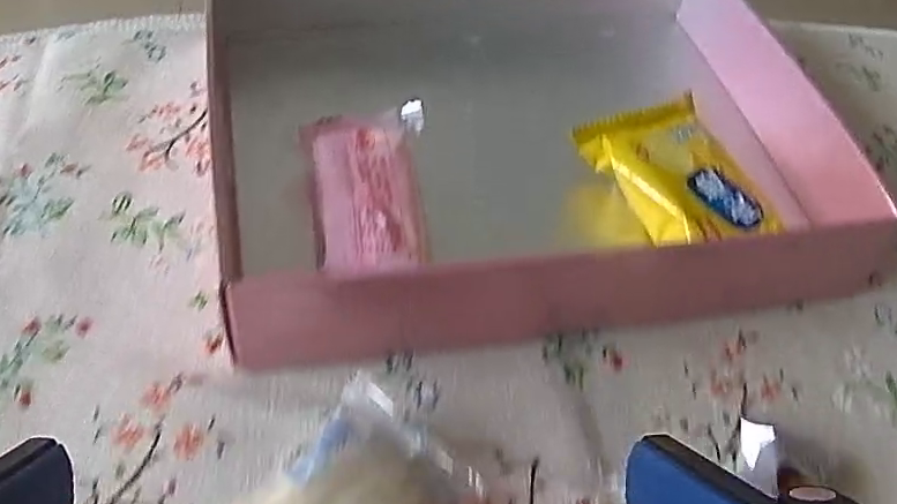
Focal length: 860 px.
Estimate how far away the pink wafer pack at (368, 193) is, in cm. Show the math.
Physical size: about 3.7 cm
Endpoints: (311, 200), (417, 188)
Size in the image = sqrt((417 - 311)^2 + (200 - 188)^2) = 107 px
Distance from the camera = focal length * physical size / size in the image = 860 * 3.7 / 107 = 29.7 cm
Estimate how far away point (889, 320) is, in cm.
30.0
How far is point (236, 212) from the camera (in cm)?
31.9
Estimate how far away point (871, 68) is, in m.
0.42
